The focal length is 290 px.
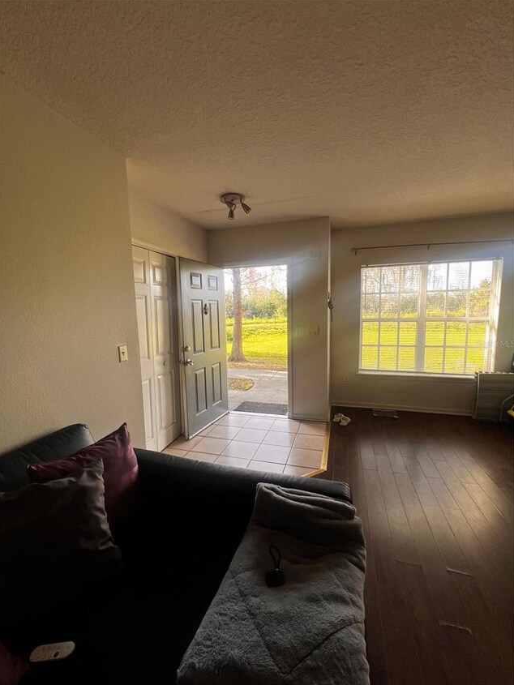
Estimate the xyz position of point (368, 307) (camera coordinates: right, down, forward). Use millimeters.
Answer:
(1528, -476, 3968)

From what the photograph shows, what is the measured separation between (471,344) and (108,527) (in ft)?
13.9

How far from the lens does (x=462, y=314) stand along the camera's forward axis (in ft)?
12.0

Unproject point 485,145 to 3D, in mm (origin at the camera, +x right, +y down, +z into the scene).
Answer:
(1495, -1290, 1897)

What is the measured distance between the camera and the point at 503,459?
2625 mm

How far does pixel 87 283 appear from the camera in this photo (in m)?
1.67

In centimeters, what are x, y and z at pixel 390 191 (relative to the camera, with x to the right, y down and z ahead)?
(122, -137, 264)

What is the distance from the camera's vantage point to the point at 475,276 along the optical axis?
357 centimetres

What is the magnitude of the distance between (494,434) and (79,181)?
4.32m

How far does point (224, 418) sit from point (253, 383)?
2.34m

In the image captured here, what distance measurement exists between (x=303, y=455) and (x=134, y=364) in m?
1.75

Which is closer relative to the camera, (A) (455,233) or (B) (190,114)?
(B) (190,114)

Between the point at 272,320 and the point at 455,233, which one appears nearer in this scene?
the point at 455,233

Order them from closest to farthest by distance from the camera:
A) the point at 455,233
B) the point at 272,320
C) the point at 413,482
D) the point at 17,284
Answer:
the point at 17,284 < the point at 413,482 < the point at 455,233 < the point at 272,320

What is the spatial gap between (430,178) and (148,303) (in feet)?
8.69

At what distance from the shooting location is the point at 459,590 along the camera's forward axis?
1434mm

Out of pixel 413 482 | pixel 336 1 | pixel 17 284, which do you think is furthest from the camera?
pixel 413 482

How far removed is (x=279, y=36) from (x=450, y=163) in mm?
1682

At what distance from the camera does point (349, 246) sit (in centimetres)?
389

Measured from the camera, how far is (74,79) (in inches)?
51.1

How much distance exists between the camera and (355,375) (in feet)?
13.2

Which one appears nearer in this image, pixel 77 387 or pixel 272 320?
pixel 77 387

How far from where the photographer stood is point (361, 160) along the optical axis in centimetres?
206
